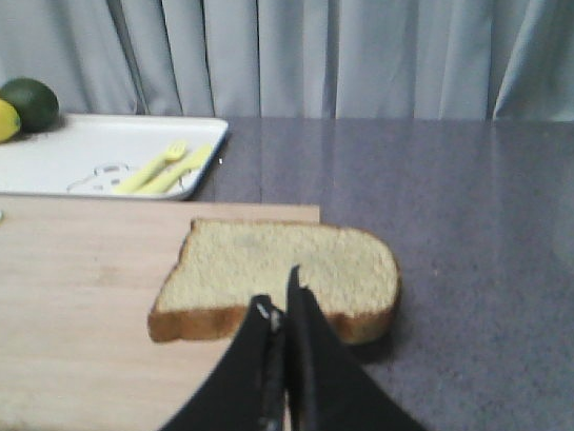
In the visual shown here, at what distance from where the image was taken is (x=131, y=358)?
277 mm

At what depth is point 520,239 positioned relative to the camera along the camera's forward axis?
434mm

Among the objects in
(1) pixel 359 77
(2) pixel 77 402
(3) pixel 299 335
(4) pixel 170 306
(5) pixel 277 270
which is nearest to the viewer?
(3) pixel 299 335

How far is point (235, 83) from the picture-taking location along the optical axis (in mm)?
765

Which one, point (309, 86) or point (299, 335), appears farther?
point (309, 86)

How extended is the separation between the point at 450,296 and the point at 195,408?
0.314 m

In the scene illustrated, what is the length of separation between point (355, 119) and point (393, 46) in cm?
11.5

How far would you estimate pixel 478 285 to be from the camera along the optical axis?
14.64 inches

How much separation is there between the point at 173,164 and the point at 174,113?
24.0 centimetres

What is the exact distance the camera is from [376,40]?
2.352ft

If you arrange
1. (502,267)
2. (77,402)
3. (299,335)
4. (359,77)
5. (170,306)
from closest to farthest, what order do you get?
(299,335) < (77,402) < (170,306) < (502,267) < (359,77)

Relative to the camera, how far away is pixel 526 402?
275 mm

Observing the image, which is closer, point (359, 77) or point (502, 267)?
point (502, 267)

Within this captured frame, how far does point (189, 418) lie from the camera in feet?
0.229

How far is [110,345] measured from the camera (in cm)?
28.6

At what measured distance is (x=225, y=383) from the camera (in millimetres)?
79

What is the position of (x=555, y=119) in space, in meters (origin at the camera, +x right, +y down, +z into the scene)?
(0.385, -0.138, 0.756)

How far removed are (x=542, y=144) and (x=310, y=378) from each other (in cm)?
67.4

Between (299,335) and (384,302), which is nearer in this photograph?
(299,335)

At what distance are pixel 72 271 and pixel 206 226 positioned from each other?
95 mm

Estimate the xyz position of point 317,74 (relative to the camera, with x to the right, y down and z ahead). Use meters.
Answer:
(0.045, -0.209, 0.762)

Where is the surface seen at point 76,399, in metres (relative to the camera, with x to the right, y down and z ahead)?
(-0.101, 0.088, 0.252)

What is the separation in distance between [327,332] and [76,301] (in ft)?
0.873
